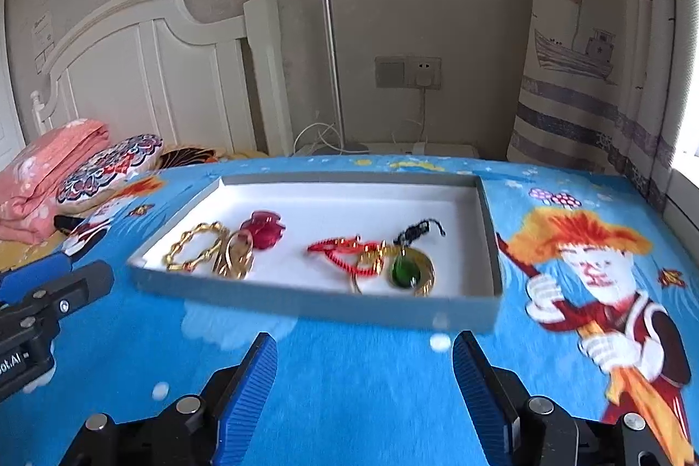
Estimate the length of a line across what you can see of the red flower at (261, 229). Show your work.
True span ~ 3.3 cm
Endpoints: (251, 238), (280, 216)
Apparent span = sqrt((280 - 251)**2 + (238 - 216)**2) = 36 px
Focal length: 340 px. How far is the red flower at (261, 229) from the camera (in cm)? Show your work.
Distance = focal length * true span / apparent span = 340 * 3.3 / 36 = 31.2 cm
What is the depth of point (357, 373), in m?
0.19
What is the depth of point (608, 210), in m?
0.31
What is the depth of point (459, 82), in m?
0.80
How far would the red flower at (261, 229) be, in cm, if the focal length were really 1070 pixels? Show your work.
Distance = focal length * true span / apparent span = 1070 * 3.3 / 36 = 98.1 cm
